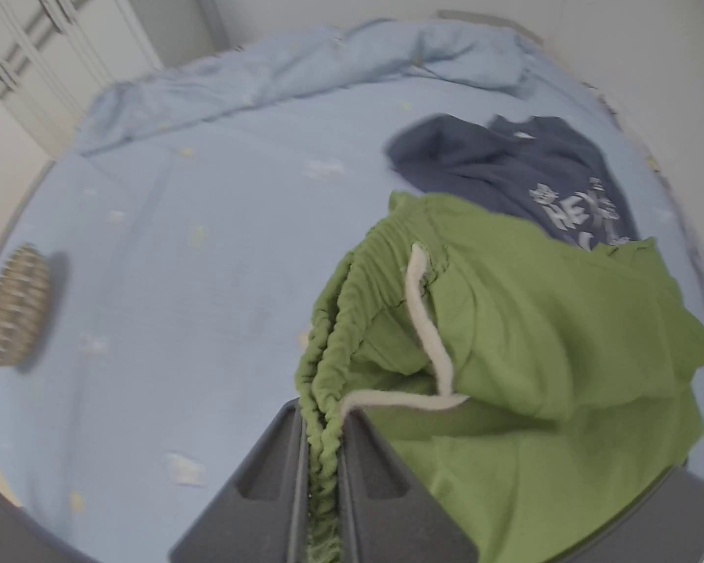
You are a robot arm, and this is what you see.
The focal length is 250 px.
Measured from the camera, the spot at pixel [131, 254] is 30 centimetres away.
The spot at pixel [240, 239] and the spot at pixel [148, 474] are 30 centimetres apart.
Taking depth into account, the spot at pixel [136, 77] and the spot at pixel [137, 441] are 141 centimetres apart.
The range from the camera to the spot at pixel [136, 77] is 68 centimetres.
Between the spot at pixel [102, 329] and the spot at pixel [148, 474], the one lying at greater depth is the spot at pixel [102, 329].
